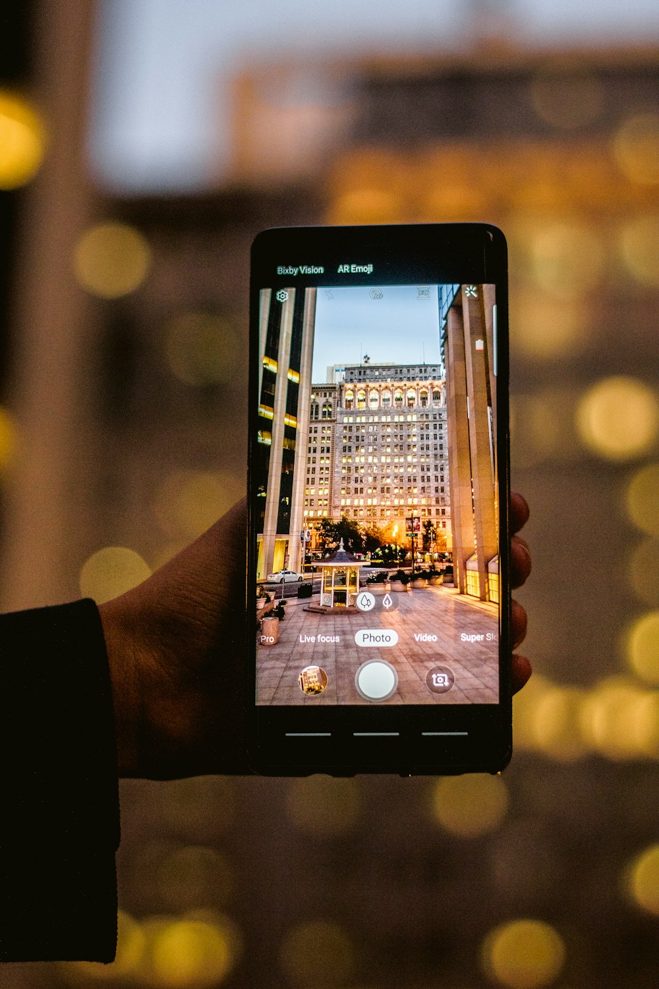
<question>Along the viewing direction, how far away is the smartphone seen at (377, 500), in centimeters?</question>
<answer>20.6 centimeters.</answer>
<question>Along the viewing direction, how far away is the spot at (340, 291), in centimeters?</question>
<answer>20.6 centimeters.</answer>
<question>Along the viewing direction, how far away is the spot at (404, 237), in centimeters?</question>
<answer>20.3 centimeters.</answer>
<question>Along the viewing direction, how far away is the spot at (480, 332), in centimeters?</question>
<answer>19.8 centimeters.</answer>
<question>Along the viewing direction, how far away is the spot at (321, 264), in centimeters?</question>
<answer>20.5 centimeters.</answer>
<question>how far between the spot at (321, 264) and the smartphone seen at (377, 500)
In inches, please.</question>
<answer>2.9 inches.</answer>
